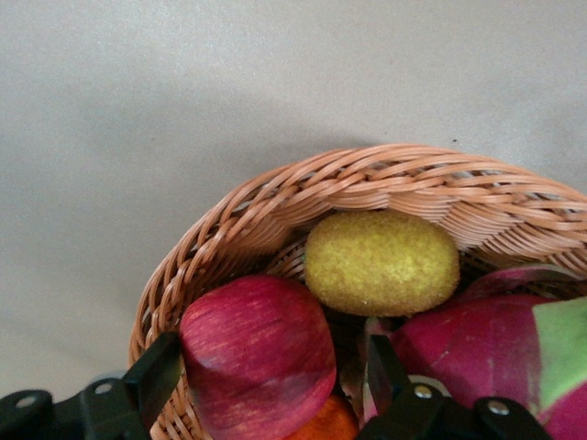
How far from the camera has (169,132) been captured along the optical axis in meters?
0.21

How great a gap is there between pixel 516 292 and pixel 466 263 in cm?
3.0

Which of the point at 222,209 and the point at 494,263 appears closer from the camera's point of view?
the point at 222,209

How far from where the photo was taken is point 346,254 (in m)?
0.14

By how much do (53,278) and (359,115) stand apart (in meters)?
0.23

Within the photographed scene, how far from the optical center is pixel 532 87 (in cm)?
17.6

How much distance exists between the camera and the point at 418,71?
18.2 cm

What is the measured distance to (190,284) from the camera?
0.16 meters

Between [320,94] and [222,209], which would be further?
[320,94]

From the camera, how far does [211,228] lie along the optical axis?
15.2 cm

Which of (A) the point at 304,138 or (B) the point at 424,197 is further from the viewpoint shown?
(A) the point at 304,138

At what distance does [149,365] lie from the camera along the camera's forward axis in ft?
0.40

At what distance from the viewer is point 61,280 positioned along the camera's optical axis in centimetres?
24.5

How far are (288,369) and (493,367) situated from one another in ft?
0.23

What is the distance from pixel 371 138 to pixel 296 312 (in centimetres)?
10.3

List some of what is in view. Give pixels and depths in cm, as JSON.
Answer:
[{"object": "yellow-brown oval fruit", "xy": [382, 263], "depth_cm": 13.9}, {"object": "orange fruit", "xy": [322, 425], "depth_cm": 17.0}, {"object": "red apple", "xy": [258, 354], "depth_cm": 13.5}, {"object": "brown wicker basket", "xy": [386, 174], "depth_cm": 13.6}]

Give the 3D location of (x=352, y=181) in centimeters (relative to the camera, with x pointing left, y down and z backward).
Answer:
(-2.2, -1.6, -13.7)

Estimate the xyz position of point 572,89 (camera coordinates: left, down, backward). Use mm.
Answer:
(-136, -66, -174)
